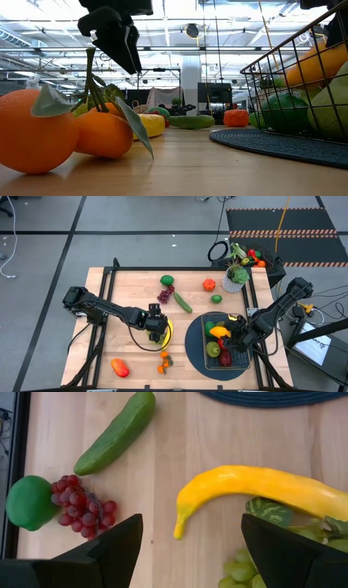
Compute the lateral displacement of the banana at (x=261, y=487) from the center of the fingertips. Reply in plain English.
About 7.5 cm right, I think.
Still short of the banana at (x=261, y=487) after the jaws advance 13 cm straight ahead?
no
